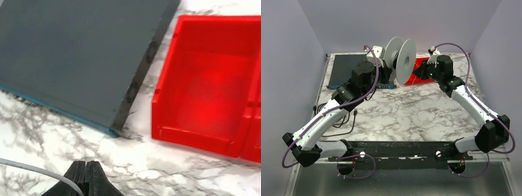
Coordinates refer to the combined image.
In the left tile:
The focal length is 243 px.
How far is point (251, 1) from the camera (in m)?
0.396
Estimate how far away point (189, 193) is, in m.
0.352
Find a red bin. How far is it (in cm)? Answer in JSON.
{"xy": [212, 78], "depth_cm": 38.1}
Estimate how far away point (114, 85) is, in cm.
40.8
